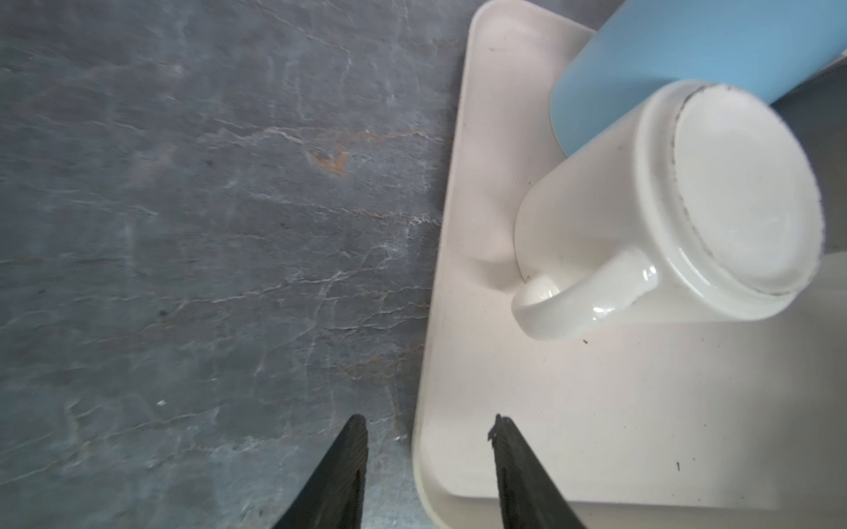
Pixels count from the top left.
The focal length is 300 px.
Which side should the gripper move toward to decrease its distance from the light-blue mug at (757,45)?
Right.
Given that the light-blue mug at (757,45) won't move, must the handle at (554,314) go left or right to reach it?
Right.
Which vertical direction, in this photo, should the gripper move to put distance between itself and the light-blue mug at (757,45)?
Down.
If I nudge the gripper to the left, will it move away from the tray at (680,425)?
Yes.
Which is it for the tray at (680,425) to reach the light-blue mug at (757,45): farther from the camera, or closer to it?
Closer.
